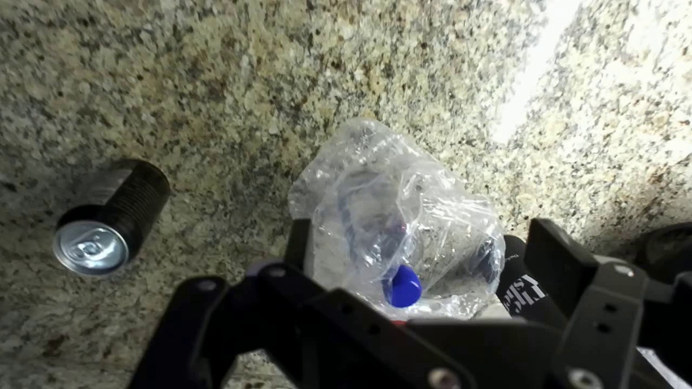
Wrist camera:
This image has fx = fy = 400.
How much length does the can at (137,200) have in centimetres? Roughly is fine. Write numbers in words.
thirteen centimetres
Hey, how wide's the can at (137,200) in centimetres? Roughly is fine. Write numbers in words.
six centimetres
